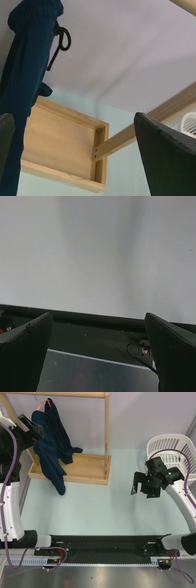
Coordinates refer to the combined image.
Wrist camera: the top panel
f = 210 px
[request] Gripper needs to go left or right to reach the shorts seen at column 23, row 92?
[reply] Left.
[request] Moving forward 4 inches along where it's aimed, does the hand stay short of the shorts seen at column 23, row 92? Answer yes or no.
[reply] No.
